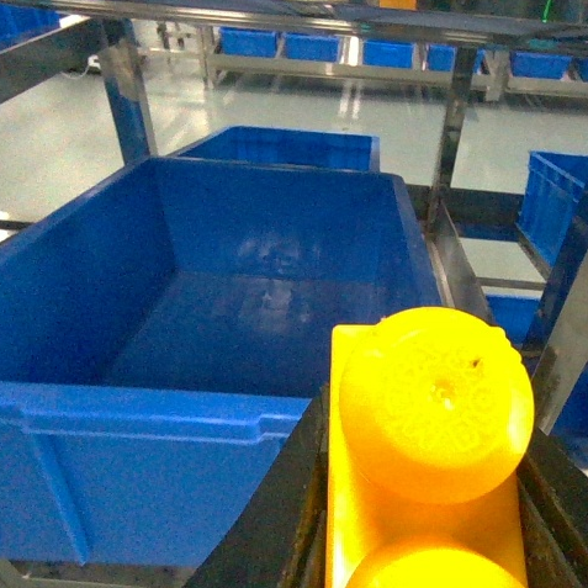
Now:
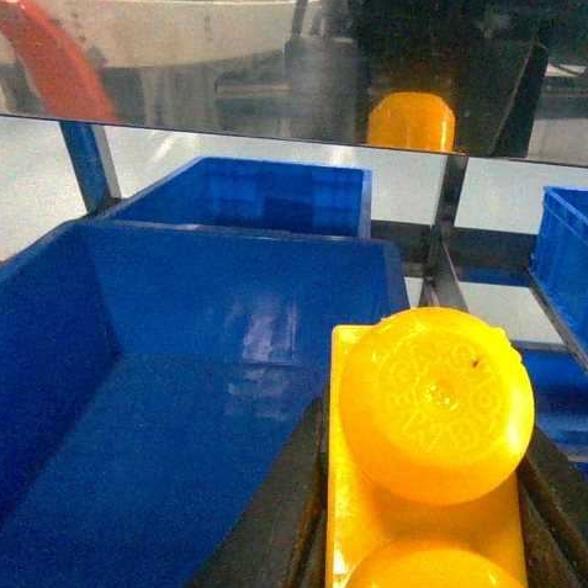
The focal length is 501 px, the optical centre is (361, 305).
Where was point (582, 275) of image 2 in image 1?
[559, 220]
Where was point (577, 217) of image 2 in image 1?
[555, 171]
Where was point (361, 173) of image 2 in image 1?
[369, 138]
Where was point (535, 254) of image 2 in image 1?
[522, 210]
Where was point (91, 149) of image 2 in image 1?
[137, 120]
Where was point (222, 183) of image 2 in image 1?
[247, 148]
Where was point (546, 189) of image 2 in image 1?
[532, 153]
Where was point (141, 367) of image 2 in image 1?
[193, 282]
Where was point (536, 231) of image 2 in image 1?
[523, 190]
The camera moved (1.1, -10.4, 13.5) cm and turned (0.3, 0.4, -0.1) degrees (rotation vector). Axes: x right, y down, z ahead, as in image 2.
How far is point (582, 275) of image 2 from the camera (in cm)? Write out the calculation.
Same point in image 1: (559, 220)
Lens distortion: small
Without the rotation = (559, 220) rotated by (-0.3, -0.4, 0.1) degrees = (555, 223)
Shift in y = 223 − 275 = -52 px
Pixels from centre = 223 − 305 = -82 px
Depth = (focal length × move down − pixels from centre × move ahead) ÷ shift = (501 × (-10.4) − (-82) × 13.5) ÷ (-52) = (-5210.4 − (-1107)) ÷ (-52) = -4103.4 ÷ (-52) = 78.9 cm
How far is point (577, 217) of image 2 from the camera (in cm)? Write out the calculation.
Same point in image 1: (555, 171)
Lens distortion: small
Without the rotation = (555, 171) rotated by (-0.3, -0.4, 0.1) degrees = (551, 174)
Shift in y = 174 − 217 = -43 px
Pixels from centre = 174 − 305 = -131 px
Depth = (focal length × move down − pixels from centre × move ahead) ÷ shift = (501 × (-10.4) − (-131) × 13.5) ÷ (-43) = (-5210.4 − (-1768.5)) ÷ (-43) = -3441.9 ÷ (-43) = 80.0 cm
